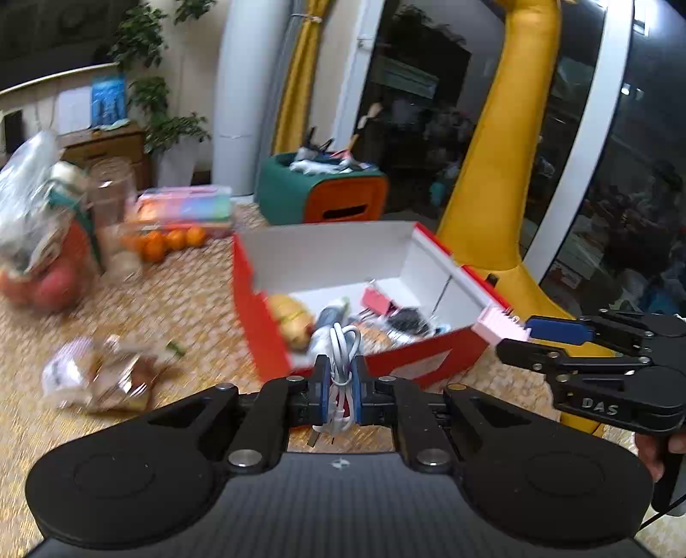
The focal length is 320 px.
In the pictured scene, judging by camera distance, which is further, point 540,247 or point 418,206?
point 418,206

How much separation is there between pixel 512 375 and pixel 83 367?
0.54m

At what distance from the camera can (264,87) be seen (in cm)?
134.0

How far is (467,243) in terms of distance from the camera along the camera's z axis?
2.024 feet

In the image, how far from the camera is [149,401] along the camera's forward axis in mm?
275

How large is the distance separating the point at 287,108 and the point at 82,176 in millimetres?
1290

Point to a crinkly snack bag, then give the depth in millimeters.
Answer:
[103, 378], 244 millimeters

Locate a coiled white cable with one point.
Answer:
(342,344)

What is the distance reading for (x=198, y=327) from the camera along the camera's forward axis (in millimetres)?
373

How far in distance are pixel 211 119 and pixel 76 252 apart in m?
1.47

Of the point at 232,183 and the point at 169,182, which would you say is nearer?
the point at 169,182

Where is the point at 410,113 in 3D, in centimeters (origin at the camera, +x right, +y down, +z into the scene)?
(49.9, -120.6, 198.3)

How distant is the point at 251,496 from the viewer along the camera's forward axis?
0.155 ft

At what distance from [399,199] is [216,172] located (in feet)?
4.51

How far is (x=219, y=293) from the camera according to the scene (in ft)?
1.42

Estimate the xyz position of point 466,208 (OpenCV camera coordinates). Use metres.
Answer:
(0.256, -0.156, 0.600)

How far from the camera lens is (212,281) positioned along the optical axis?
0.45m

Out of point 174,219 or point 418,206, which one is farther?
point 418,206

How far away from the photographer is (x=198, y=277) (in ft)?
1.47
